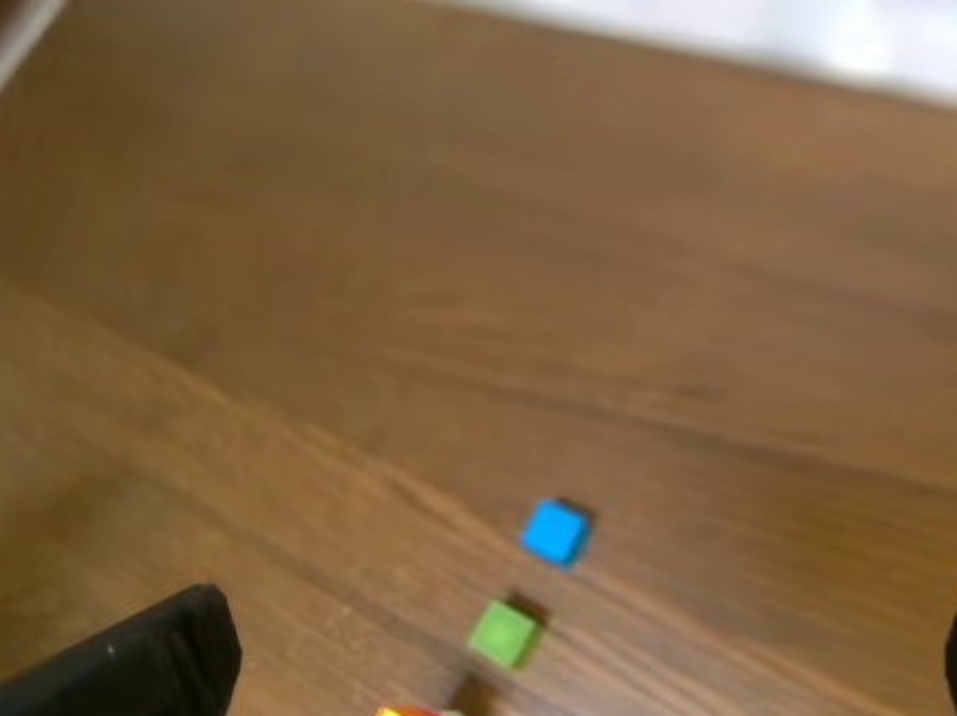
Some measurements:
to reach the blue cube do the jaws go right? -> No
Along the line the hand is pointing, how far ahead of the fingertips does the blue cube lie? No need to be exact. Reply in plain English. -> Looks like 23 cm.
